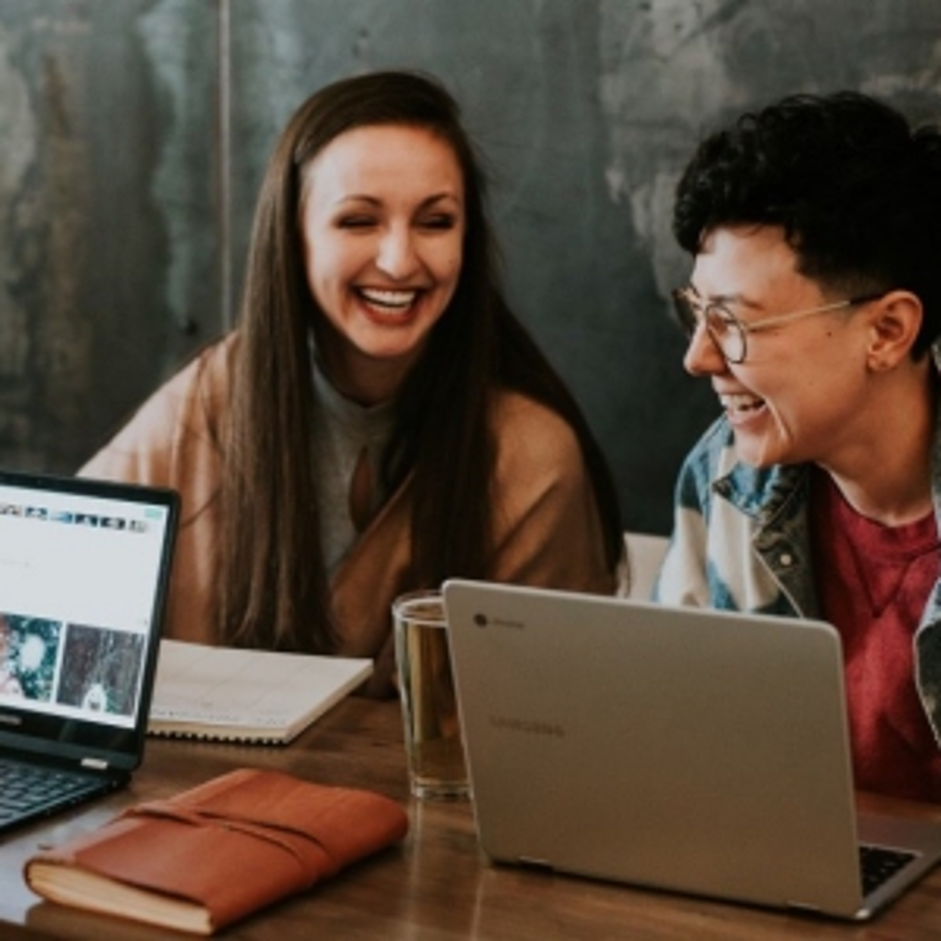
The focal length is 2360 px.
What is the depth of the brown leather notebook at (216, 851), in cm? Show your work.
Edges: (23, 872), (409, 822)
Physical size ≈ 28.0 cm
Apparent size = √((409 - 23)² + (872 - 822)²) = 389 px
Depth = focal length · physical size / apparent size = 2360 · 28.0 / 389 = 169.9 cm
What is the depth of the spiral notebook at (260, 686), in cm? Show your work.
Edges: (158, 655), (370, 677)
Physical size ≈ 19.8 cm
Apparent size = √((370 - 158)² + (677 - 655)²) = 213 px
Depth = focal length · physical size / apparent size = 2360 · 19.8 / 213 = 219.4 cm
